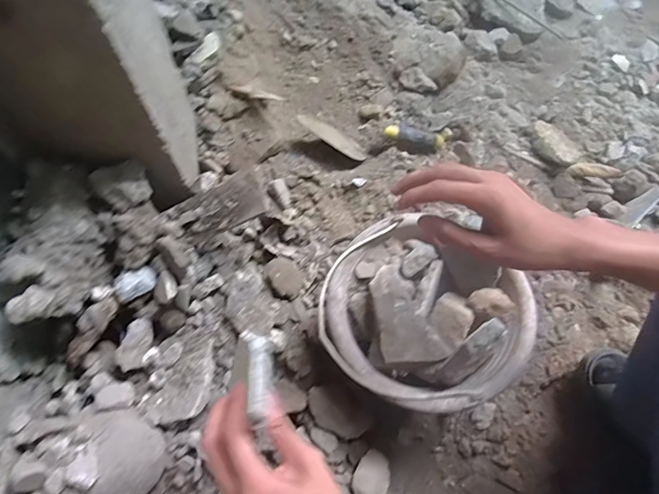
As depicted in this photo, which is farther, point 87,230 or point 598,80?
point 598,80

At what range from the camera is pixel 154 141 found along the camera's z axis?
1.658 ft

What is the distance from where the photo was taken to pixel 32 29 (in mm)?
358

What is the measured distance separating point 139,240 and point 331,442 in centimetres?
35.8

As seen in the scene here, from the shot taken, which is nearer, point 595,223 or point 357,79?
point 595,223

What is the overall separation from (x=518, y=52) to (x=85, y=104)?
823 mm

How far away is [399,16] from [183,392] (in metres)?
0.771

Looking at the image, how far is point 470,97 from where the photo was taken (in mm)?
784

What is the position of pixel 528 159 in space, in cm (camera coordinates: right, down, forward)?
(35.2, -15.4, 75.7)

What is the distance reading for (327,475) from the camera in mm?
326

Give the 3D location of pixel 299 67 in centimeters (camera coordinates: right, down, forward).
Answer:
(-5.3, -31.8, 75.8)

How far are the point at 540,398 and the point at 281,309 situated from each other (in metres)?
0.417

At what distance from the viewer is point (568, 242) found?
34.3cm

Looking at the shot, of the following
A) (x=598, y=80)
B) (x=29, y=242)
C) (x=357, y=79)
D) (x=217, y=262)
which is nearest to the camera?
(x=29, y=242)

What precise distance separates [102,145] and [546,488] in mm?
733

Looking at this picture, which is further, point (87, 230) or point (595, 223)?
point (87, 230)

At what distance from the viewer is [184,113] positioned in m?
0.602

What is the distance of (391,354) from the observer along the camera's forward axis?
1.580 ft

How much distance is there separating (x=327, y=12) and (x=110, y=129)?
480 mm

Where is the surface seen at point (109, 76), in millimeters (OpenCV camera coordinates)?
(-211, -164, 410)

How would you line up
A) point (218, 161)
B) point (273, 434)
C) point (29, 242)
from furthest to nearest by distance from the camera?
point (218, 161) > point (29, 242) > point (273, 434)

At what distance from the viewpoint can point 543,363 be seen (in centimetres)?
63.9

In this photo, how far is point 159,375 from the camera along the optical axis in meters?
0.544
